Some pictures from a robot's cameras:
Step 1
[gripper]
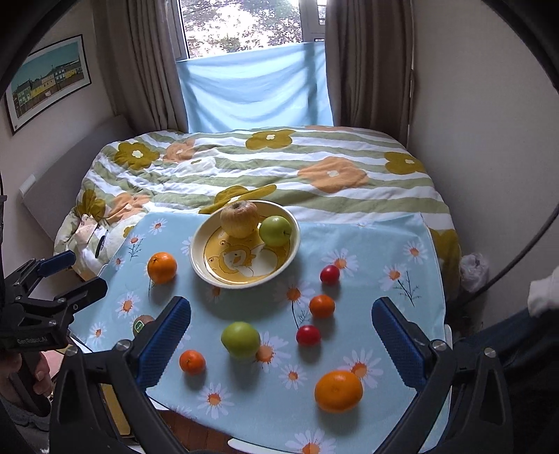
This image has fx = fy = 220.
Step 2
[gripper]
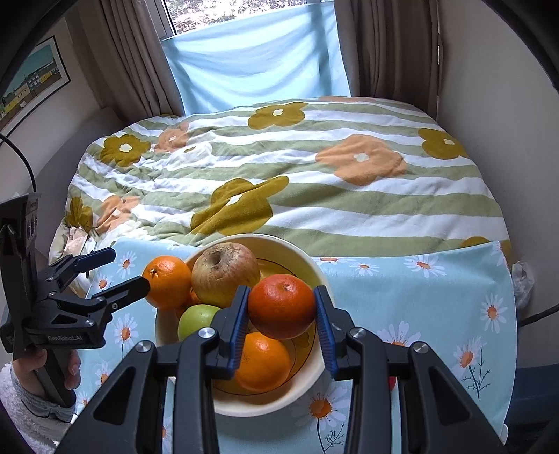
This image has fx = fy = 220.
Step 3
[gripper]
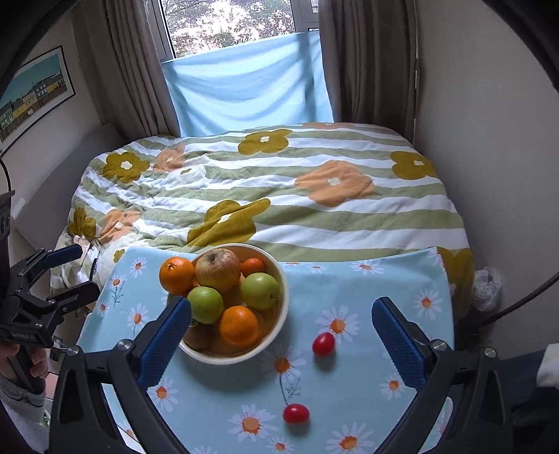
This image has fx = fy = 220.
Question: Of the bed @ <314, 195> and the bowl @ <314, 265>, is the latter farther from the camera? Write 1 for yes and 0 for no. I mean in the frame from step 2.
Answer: 0

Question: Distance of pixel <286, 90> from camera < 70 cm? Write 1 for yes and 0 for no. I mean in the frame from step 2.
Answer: 0

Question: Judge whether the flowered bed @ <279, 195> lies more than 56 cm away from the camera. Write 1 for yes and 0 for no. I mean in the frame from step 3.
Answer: 1

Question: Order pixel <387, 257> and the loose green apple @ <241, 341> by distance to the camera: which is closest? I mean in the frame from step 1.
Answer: The loose green apple @ <241, 341> is the nearer one.

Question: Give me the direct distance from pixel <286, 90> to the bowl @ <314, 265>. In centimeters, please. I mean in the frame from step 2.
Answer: Best guess: 132.8 cm.

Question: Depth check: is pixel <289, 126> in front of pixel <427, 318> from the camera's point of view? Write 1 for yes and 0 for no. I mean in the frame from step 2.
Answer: 0

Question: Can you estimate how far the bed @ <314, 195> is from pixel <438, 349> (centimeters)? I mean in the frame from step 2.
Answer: That's roughly 45.2 cm.

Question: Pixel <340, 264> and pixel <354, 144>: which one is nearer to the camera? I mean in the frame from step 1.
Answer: Pixel <340, 264>, it seems.

